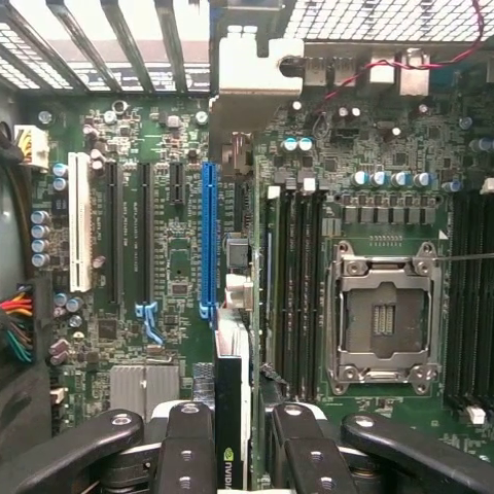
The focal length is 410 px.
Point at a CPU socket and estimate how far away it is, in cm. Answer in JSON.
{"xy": [384, 297], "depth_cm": 26.5}
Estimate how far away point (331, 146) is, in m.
0.260
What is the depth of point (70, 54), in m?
0.198
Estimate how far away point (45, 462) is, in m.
0.078
